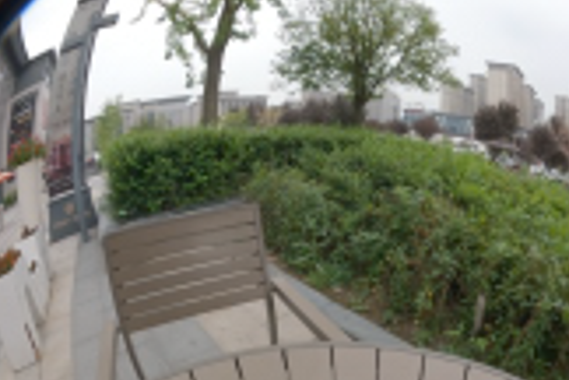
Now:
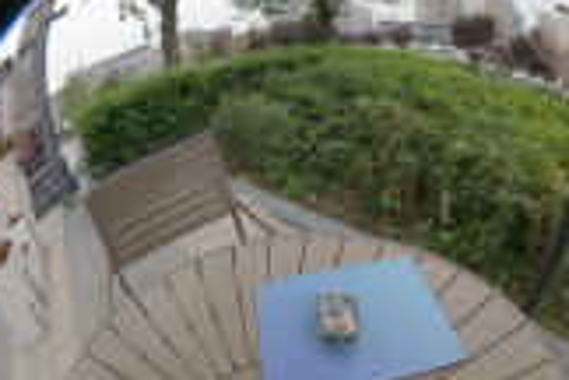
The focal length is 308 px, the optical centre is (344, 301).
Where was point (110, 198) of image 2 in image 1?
[129, 248]
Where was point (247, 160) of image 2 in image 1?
[275, 238]
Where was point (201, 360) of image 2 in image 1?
out of view
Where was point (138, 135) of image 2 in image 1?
[167, 187]
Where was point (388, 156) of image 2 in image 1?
[424, 253]
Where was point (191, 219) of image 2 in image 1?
[219, 295]
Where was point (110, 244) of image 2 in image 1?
[122, 300]
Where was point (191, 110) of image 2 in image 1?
[223, 175]
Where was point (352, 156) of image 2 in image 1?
[387, 250]
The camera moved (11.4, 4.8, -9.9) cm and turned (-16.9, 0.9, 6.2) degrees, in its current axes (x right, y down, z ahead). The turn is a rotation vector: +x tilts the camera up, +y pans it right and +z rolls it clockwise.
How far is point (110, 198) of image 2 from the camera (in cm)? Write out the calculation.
In image 1: (129, 248)
Lens distortion: too large to triangulate
Depth by eye ≈ 70.3 cm
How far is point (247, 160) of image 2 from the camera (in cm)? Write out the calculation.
In image 1: (275, 238)
Lens distortion: too large to triangulate
Depth by eye ≈ 227.1 cm
